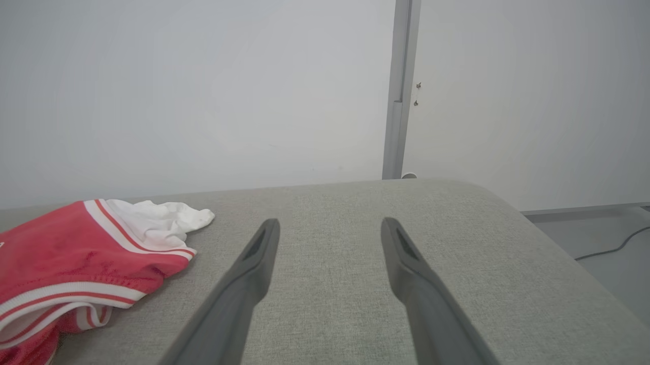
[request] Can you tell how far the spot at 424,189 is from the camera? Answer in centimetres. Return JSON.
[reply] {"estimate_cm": 42.0}
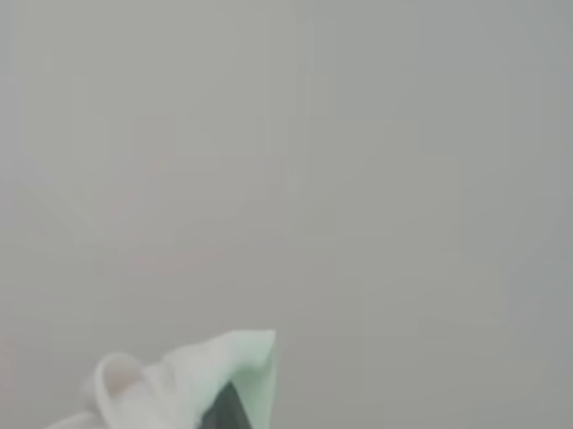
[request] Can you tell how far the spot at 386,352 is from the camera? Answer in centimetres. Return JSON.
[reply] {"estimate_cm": 50.7}
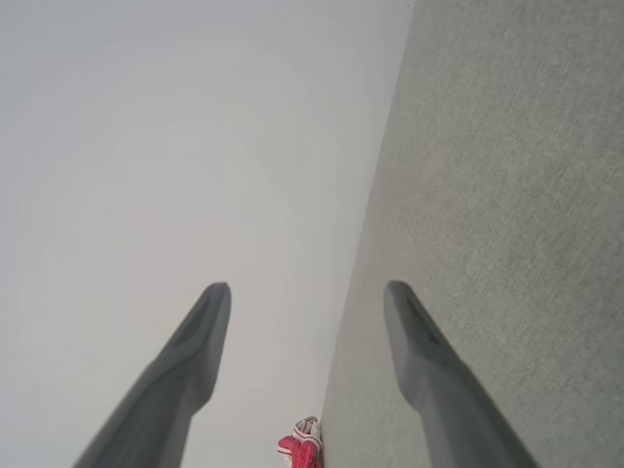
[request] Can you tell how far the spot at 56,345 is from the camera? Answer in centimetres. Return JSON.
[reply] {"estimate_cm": 61.1}
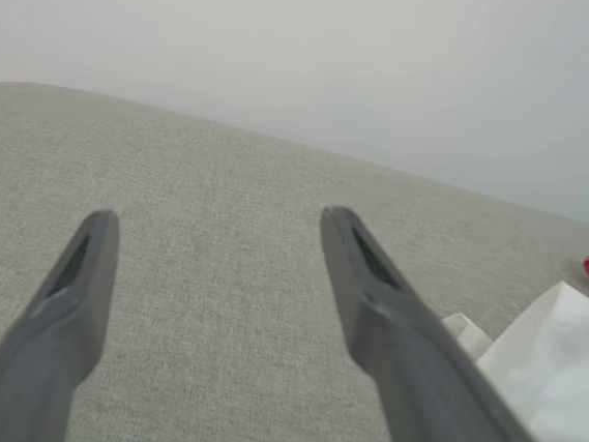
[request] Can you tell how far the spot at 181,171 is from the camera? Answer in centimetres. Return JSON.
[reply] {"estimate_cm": 37.0}
